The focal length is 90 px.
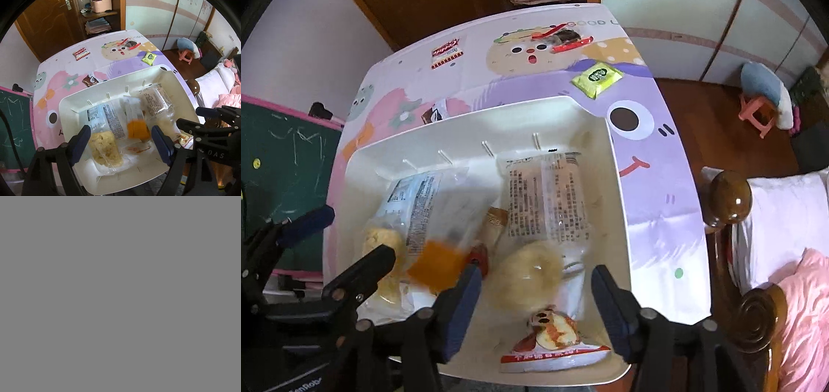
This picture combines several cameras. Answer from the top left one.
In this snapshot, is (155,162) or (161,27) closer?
(155,162)

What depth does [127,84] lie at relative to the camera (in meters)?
0.26

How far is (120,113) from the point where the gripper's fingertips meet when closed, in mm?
105

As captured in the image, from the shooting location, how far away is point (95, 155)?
0.504 feet

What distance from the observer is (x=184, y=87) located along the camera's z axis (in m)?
0.30

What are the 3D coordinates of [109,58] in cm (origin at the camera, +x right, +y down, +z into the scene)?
(-4.1, -18.6, 35.8)

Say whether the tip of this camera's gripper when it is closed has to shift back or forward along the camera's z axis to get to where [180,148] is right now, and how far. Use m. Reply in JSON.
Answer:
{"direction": "back", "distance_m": 0.066}

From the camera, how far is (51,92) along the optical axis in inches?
12.13

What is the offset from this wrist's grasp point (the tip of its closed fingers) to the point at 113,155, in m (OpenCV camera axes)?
(-0.011, 0.066, 0.026)

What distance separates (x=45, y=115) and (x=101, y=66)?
30.0 centimetres

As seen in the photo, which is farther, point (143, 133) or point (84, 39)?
point (84, 39)

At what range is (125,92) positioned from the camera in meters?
0.29

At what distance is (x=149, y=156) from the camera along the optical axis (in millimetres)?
225

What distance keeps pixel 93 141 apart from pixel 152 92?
193 mm

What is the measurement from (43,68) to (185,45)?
175.5 centimetres

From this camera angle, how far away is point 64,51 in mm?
404

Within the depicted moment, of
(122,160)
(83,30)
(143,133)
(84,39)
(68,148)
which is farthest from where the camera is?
(84,39)

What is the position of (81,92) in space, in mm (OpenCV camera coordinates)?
(-91, -24, 210)

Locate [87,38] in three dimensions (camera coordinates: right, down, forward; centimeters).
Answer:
(-52.3, -102.4, 116.5)

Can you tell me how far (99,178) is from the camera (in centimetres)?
19.3

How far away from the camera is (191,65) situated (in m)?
1.25

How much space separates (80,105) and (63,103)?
0.06 metres

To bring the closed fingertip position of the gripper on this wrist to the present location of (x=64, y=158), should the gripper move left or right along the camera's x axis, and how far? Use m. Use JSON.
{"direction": "left", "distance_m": 0.046}

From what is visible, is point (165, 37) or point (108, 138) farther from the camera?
point (165, 37)

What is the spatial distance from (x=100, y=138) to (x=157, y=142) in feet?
0.37

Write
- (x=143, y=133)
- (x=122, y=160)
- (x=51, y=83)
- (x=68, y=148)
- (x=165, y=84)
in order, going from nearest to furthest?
(x=68, y=148) → (x=122, y=160) → (x=143, y=133) → (x=165, y=84) → (x=51, y=83)

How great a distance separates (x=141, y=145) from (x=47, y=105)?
1.208 feet
